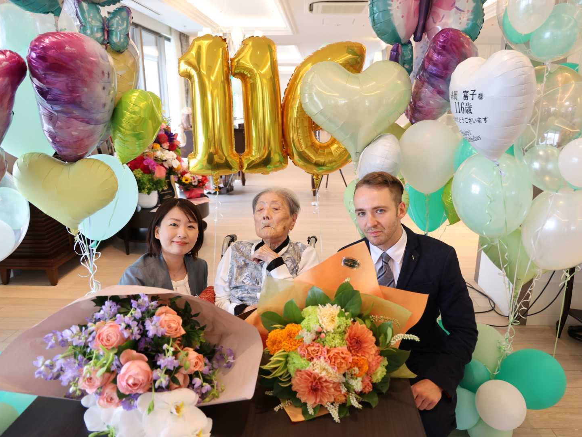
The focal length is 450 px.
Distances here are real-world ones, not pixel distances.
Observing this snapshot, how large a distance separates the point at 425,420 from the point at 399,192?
2.45 feet

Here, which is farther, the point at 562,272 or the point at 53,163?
the point at 562,272

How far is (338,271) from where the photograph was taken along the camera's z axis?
1113 mm

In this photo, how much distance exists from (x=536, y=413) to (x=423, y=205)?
3.72 ft

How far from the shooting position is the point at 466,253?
14.5 feet

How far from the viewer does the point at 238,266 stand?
177cm

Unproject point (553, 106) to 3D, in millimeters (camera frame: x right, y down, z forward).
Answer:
(861, -368, 1476)

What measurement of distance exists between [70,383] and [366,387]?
1.98 feet

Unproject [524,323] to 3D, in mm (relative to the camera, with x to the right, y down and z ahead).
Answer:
(1561, 704, 3012)

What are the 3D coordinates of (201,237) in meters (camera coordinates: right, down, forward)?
(-0.36, 0.08, 1.85)

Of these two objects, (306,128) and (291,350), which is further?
(306,128)

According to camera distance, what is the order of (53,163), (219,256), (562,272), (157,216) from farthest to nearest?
1. (219,256)
2. (562,272)
3. (157,216)
4. (53,163)

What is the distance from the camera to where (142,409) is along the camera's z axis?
0.83 m

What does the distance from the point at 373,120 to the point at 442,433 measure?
111 cm

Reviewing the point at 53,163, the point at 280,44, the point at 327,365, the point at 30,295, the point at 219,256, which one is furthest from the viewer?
the point at 280,44

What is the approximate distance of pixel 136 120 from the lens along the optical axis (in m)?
1.52

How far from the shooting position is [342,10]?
293 inches

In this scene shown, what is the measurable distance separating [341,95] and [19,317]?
111 inches

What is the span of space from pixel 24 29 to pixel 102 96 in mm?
404

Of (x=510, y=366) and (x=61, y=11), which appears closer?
(x=61, y=11)

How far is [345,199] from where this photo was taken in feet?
6.92

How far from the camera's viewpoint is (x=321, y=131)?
2.31m

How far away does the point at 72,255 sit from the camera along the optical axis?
401 cm
